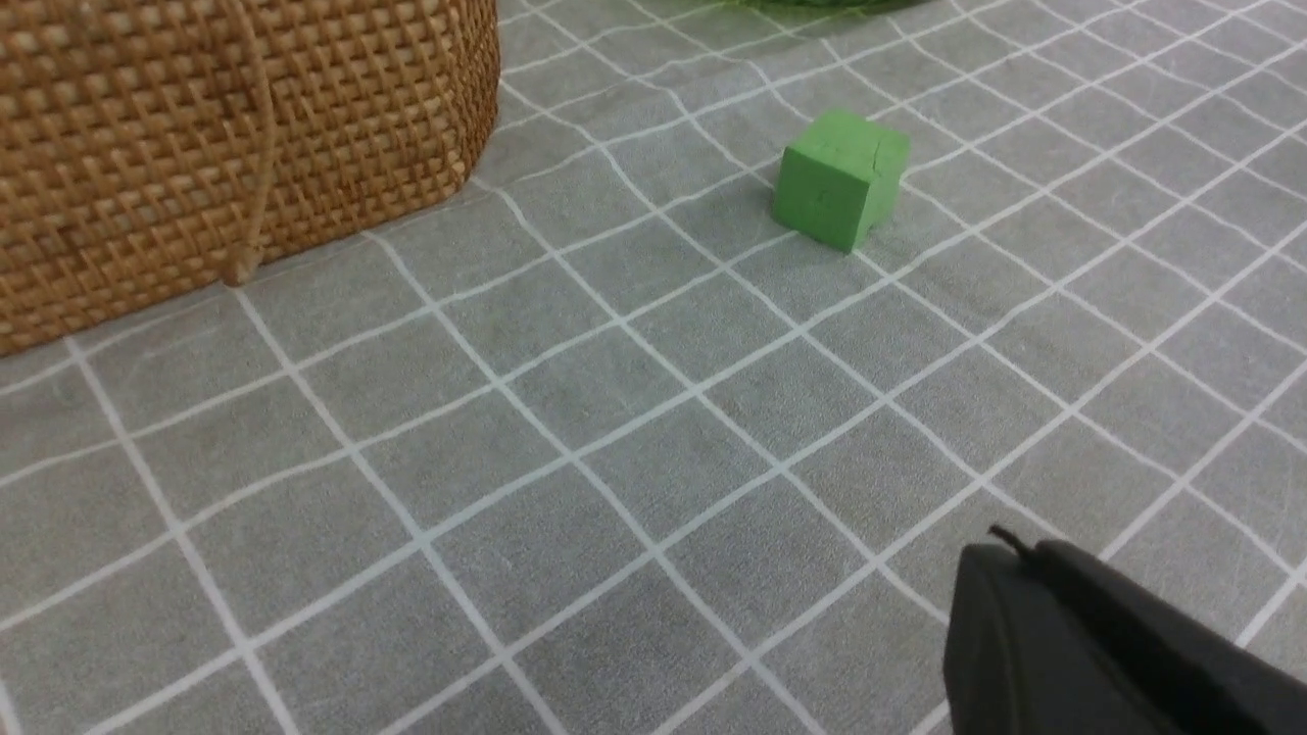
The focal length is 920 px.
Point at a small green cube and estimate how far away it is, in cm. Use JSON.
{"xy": [838, 178], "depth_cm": 33.9}
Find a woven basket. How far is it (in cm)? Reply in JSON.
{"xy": [153, 143], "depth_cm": 26.3}
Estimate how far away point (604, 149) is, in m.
0.39
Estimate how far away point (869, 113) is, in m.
0.44
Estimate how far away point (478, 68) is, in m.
0.34
